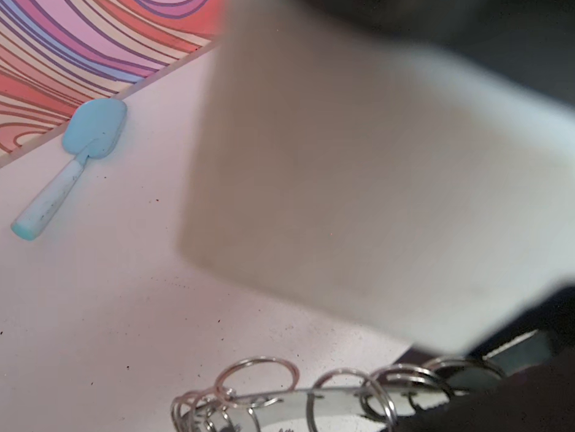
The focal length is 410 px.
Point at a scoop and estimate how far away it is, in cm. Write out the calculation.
Pixel: (98, 120)
Opposite edges: (32, 239), (112, 97)
Size in the image = sqrt((112 - 32)^2 + (239 - 97)^2) = 163 px
Physical size: about 19.8 cm
Distance from the camera = focal length * physical size / size in the image = 410 * 19.8 / 163 = 49.8 cm
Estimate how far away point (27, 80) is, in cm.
51.8
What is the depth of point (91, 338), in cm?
40.4
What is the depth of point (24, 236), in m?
0.440
